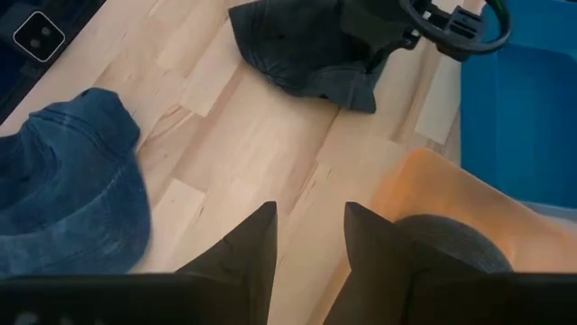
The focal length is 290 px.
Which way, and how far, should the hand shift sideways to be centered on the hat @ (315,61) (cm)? Right by 2.2 cm.
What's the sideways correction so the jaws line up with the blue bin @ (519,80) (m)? Right by 0.305 m.
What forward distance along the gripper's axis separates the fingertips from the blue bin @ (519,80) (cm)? 31.1 cm.
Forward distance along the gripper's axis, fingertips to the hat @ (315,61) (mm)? 258 mm.
